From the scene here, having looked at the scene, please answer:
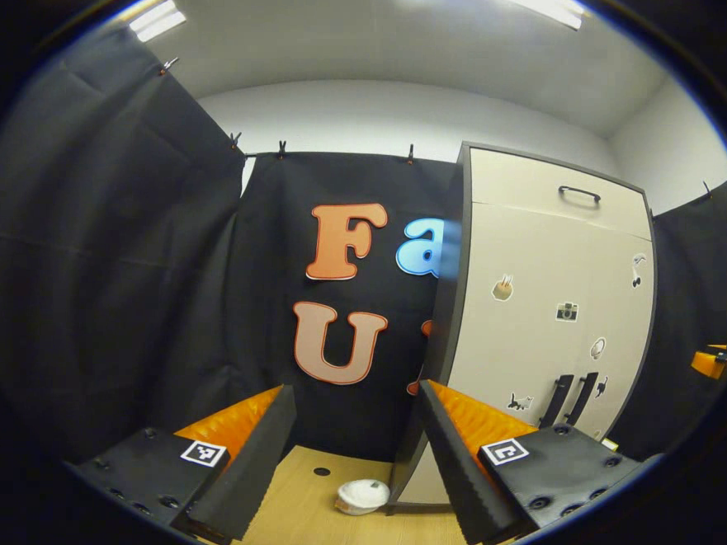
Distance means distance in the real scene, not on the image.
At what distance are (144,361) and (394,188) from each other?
1059 millimetres

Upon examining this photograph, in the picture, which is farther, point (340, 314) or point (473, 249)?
point (340, 314)

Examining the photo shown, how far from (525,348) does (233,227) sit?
1.003 metres

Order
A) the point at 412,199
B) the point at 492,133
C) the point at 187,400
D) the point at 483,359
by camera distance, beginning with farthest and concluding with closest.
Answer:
the point at 492,133, the point at 412,199, the point at 187,400, the point at 483,359

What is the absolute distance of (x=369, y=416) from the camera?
81.7 cm

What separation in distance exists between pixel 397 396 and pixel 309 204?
0.856 m

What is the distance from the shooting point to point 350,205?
0.937 meters

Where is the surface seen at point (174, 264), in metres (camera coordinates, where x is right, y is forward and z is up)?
(-0.558, 0.637, 0.025)

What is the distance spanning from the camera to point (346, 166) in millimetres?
992

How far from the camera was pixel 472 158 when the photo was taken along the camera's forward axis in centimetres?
48.3

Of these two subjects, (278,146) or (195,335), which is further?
(278,146)

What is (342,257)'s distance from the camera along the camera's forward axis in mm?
910

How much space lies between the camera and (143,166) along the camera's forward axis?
18.67 inches

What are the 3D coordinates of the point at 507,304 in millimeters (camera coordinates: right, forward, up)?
(259, 420, -66)

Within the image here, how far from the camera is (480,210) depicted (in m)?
0.458

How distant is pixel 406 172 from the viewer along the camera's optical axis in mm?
950

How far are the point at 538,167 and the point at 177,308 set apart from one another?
105.1 centimetres
